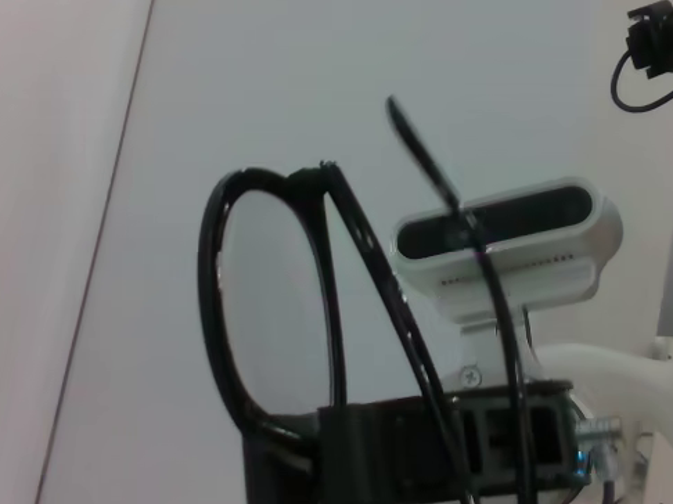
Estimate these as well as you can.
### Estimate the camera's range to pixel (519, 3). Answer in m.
0.731

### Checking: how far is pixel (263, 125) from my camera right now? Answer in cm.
72.7

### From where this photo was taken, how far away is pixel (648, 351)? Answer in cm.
176.1

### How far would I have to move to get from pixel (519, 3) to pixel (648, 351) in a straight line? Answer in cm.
121.8

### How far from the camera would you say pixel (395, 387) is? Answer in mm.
699

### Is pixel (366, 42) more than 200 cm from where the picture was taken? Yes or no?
No.

